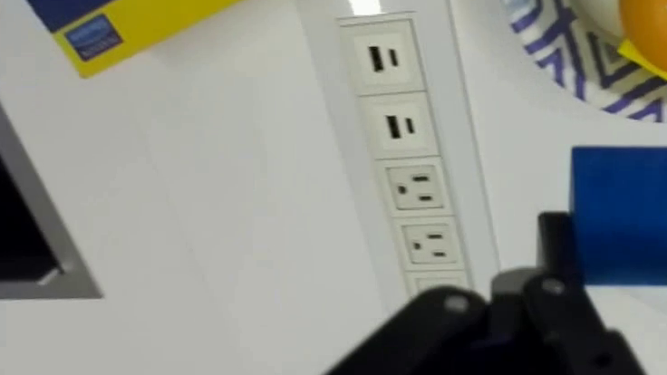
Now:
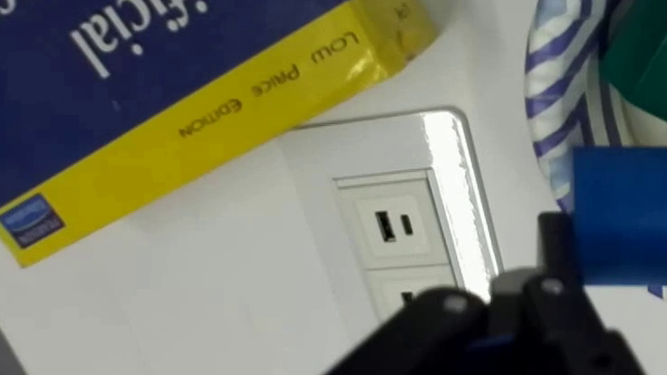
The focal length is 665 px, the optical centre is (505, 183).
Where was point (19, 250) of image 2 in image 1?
[81, 63]
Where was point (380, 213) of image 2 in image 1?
[372, 47]
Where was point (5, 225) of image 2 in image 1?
[70, 41]
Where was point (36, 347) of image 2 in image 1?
[61, 173]
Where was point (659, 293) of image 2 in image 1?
[581, 96]
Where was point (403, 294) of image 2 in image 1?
[386, 118]
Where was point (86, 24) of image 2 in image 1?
out of view
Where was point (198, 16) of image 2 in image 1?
out of view
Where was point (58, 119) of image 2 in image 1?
out of view
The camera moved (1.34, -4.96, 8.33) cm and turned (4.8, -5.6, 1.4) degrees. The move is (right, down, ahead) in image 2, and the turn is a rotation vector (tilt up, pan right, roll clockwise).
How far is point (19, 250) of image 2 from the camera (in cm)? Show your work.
Same point in image 1: (81, 63)
Lens distortion: small
With the camera's turn undone = (81, 63) rotated by (-4.8, 5.6, -1.4) degrees = (169, 134)
Disparity in x = 169 - 19 = 150 px
Pixels from centre = 169 - 505 = -336 px
Depth = (focal length * move right - pixels from centre * move ahead) / disparity = (665 * 1.34 - (-336) * 8.33) / 150 = (891.1 - (-2798.88)) / 150 = 3689.98 / 150 = 24.6 cm
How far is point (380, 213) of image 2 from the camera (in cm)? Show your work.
Same point in image 1: (372, 47)
Lens distortion: small
With the camera's turn undone = (372, 47) rotated by (-4.8, 5.6, -1.4) degrees = (437, 108)
Disparity in y = 108 - 213 = -105 px
Pixels from centre = 108 - 183 = -75 px
Depth = (focal length * move down - pixels from centre * move ahead) / disparity = (665 * (-4.96) - (-75) * 8.33) / (-105) = (-3298.4 - (-624.75)) / (-105) = -2673.65 / (-105) = 25.5 cm
